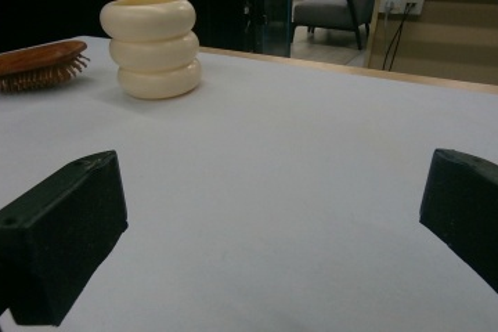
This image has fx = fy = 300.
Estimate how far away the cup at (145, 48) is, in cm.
33.4
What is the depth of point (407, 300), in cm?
14.3
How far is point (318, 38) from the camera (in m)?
3.71
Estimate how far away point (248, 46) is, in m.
1.70
